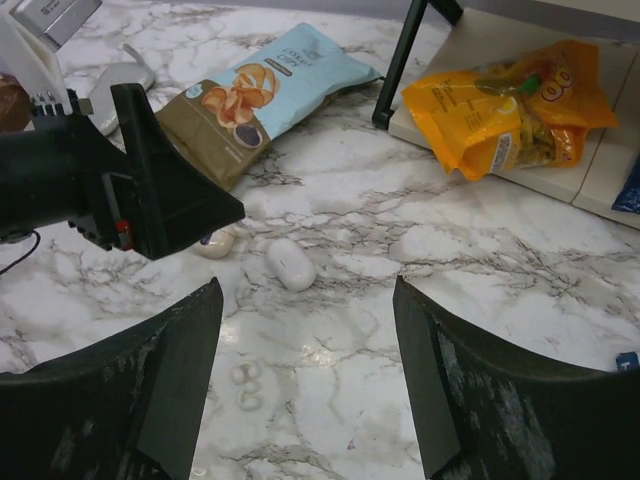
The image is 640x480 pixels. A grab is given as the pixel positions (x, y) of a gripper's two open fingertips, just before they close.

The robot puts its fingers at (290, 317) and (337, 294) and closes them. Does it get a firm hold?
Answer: No

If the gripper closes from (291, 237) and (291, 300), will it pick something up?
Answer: Yes

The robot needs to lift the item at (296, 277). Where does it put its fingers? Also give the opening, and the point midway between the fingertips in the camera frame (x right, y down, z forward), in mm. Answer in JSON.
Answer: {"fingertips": [[270, 282], [314, 251]], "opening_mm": 61, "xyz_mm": [-34, 28, 448]}

